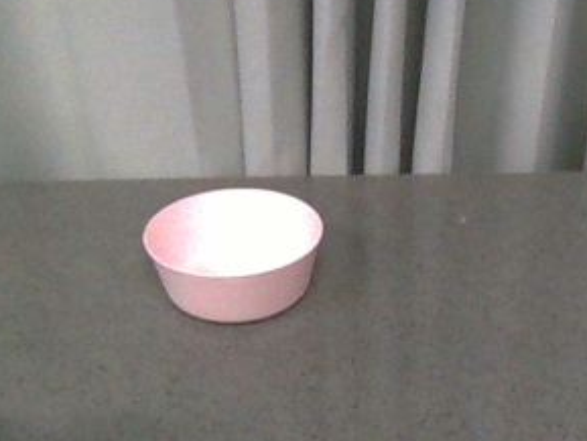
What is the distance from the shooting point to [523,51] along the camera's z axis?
678 millimetres

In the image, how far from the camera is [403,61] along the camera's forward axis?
26.47 inches

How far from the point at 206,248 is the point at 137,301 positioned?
0.067 meters

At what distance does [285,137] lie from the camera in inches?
27.87

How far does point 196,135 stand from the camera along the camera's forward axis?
28.42 inches

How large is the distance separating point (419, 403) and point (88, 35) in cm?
42.0

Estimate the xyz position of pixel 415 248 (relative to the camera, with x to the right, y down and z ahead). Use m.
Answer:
(0.092, 0.022, 0.607)

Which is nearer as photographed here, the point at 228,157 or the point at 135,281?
the point at 135,281

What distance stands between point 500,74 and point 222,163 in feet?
0.831

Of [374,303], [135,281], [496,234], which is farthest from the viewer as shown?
[496,234]

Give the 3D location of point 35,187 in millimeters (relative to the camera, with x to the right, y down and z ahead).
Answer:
(-225, -27, 724)

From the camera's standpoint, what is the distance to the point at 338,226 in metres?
0.643

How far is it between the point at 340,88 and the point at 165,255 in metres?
0.215

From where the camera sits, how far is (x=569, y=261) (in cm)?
58.5

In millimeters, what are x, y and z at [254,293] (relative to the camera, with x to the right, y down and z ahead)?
(-24, 47, 510)

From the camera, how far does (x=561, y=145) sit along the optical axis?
734 millimetres

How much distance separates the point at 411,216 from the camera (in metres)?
0.655

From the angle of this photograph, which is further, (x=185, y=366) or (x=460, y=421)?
(x=185, y=366)

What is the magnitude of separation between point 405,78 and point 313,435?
0.363 m

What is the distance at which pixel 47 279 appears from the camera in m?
0.588

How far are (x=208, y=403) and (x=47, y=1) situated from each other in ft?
1.255

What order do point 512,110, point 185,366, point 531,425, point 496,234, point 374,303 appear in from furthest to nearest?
point 512,110
point 496,234
point 374,303
point 185,366
point 531,425
